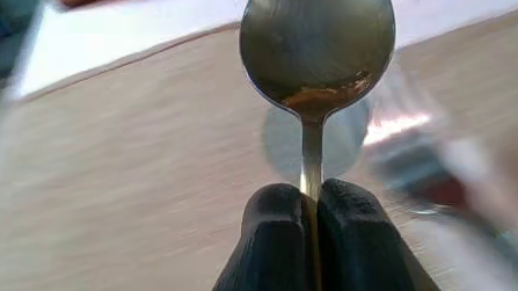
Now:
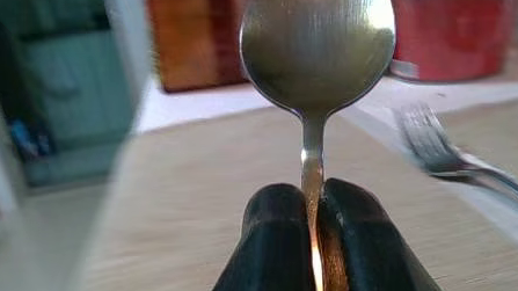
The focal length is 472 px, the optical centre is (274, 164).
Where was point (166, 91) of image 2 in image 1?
[64, 4]
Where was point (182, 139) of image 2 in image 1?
[67, 114]
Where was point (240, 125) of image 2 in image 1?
[145, 79]
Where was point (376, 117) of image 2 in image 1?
hidden
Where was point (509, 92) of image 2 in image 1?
out of view
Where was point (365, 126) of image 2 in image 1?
hidden
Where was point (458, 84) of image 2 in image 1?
out of view
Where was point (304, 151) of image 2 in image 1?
moved
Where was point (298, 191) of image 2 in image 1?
on the gripper
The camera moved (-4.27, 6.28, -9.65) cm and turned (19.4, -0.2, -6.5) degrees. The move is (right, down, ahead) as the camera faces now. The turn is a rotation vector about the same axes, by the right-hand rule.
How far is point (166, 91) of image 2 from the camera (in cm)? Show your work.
In image 1: (64, 4)
Lens distortion: small
Corrected for the turn = (64, 4) rotated by (-19.4, 0.2, 6.5) degrees = (88, 148)
Disparity in x = 88 - 166 = -78 px
Pixels from centre = 88 - 274 = -186 px
Depth = (focal length × move right - pixels from centre × move ahead) / disparity = (472 × (-4.27) - (-186) × (-9.65)) / (-78) = (-2015.44 - 1794.9) / (-78) = -3810.34 / (-78) = 48.9 cm
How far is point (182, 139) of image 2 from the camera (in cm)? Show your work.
In image 1: (67, 114)
Lens distortion: small
Corrected for the turn = (67, 114) rotated by (-19.4, 0.2, 6.5) degrees = (64, 252)
Disparity in x = 64 - 182 = -118 px
Pixels from centre = 64 - 274 = -210 px
Depth = (focal length × move right - pixels from centre × move ahead) / disparity = (472 × (-4.27) - (-210) × (-9.65)) / (-118) = (-2015.44 - 2026.5) / (-118) = -4041.94 / (-118) = 34.3 cm
